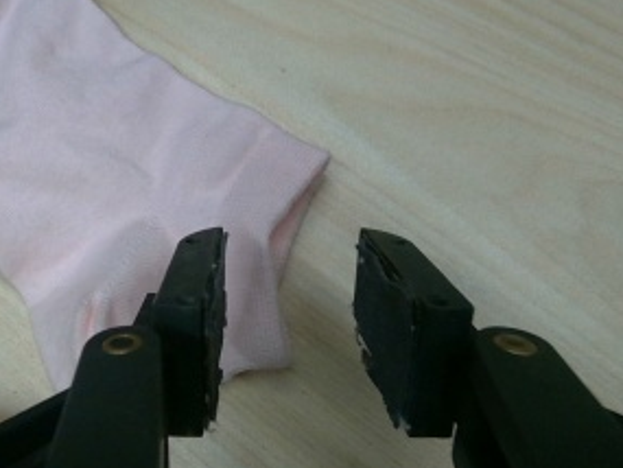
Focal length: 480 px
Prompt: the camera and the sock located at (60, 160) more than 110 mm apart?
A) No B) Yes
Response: B

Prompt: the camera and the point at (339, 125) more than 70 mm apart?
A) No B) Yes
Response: B

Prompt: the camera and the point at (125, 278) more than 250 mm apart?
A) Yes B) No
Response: B

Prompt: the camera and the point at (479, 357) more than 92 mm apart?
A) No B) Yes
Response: A

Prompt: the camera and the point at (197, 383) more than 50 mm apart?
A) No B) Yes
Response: B

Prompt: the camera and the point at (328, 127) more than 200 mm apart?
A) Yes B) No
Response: B

